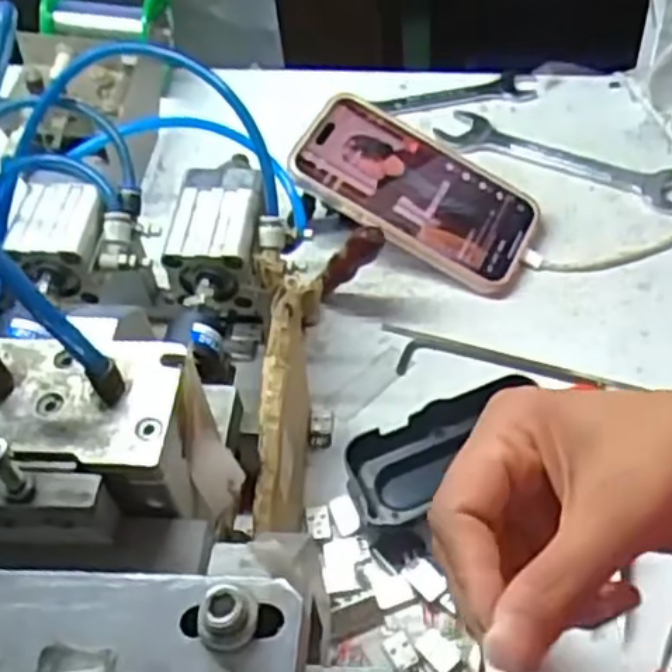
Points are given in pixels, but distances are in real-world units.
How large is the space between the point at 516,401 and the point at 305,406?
0.693 ft

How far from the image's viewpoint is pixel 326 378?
18.79 inches

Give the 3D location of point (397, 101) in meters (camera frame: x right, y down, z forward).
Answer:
(0.045, -0.173, 0.622)

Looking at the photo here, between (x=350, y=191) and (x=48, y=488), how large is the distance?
0.31 metres

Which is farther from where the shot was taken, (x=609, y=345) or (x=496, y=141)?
(x=496, y=141)

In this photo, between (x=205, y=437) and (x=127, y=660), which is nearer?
(x=127, y=660)

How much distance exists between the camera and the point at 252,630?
0.19m

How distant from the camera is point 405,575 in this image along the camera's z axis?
402 mm

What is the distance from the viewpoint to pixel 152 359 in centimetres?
26.1

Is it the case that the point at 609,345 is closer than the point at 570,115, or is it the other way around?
the point at 609,345

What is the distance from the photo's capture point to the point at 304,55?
1.99m

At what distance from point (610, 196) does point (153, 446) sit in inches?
15.73

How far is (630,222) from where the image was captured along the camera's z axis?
0.53 metres

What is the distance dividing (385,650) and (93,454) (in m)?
0.20

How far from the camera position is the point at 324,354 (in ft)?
1.61

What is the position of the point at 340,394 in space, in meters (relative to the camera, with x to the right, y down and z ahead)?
(0.003, 0.032, 0.472)

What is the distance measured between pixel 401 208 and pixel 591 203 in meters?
0.14

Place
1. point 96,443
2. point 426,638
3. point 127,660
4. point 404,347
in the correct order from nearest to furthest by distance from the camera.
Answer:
point 127,660 → point 96,443 → point 426,638 → point 404,347

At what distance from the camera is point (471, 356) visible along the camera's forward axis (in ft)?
1.57

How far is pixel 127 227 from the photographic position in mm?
423

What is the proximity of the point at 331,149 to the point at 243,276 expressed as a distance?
13.7 centimetres

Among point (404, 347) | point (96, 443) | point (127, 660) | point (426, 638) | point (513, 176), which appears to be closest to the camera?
point (127, 660)

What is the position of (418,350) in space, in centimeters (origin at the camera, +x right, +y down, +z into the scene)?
(4.7, 0.8, 48.5)
